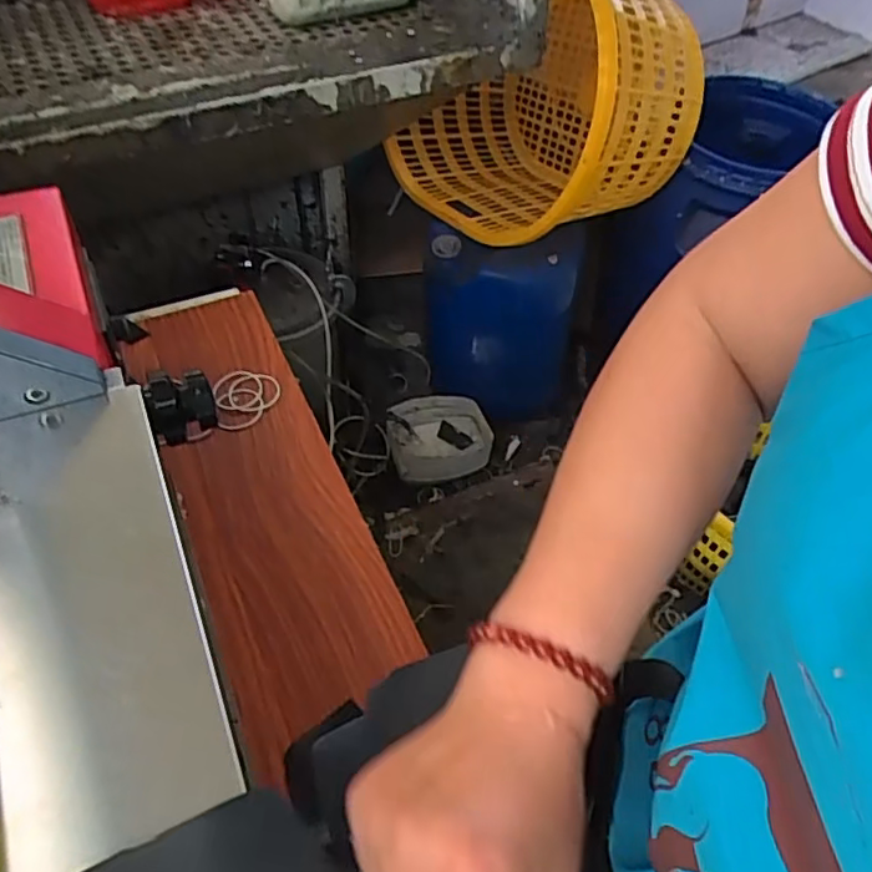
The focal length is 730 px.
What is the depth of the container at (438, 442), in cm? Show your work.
Endpoints: (385, 436), (494, 437)
Actual size: about 22.0 cm
Size in the image = sqrt((494 - 385)^2 + (437 - 436)^2) = 109 px
Distance = focal length * actual size / size in the image = 730 * 22.0 / 109 = 147.3 cm
